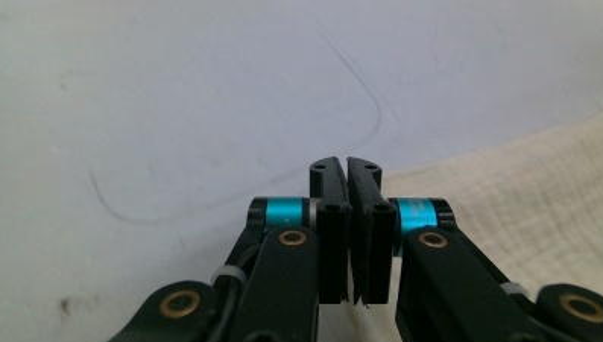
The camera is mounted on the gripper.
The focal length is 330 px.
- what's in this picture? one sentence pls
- Two black gripper fingers with shiny blue cylindrical parts reach in from the bottom, over a pale, faintly marked surface with cream woven fabric at the right.
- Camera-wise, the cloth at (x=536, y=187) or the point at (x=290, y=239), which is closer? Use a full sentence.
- The nearer to the camera, of the cloth at (x=536, y=187) and the point at (x=290, y=239), is the point at (x=290, y=239).
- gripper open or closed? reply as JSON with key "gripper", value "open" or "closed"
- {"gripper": "closed"}
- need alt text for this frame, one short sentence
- A black robot gripper with teal parts over a whitish surface and a cream woven cloth.
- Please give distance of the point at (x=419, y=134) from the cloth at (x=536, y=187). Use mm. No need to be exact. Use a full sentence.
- The 3D distance between the point at (x=419, y=134) and the cloth at (x=536, y=187) comes to 63 millimetres.
